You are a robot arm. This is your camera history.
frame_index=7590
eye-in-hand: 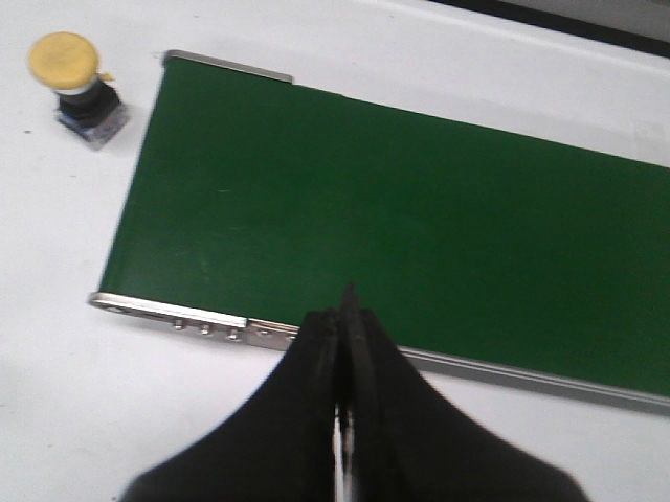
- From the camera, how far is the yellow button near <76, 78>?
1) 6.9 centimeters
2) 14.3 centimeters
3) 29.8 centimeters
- 3
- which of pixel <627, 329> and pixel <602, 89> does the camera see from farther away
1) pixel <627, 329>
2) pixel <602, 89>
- 2
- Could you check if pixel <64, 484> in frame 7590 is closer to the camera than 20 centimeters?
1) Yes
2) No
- 2
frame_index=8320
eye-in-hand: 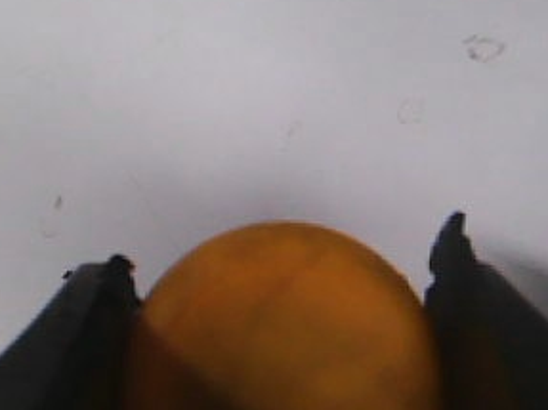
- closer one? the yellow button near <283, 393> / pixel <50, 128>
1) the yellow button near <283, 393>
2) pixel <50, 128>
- 1
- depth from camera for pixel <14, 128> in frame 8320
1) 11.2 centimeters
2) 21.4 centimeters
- 2
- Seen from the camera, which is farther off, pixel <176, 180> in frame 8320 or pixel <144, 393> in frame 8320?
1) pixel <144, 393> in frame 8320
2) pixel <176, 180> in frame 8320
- 2
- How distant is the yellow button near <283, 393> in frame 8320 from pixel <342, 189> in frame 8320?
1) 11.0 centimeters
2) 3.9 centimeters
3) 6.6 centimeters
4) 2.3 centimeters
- 1
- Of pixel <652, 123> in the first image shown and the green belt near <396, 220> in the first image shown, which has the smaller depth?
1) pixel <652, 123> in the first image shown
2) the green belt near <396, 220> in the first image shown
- 2
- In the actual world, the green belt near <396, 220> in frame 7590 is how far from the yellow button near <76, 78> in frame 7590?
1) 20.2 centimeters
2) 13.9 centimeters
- 1
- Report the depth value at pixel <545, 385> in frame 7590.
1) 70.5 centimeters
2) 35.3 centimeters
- 2
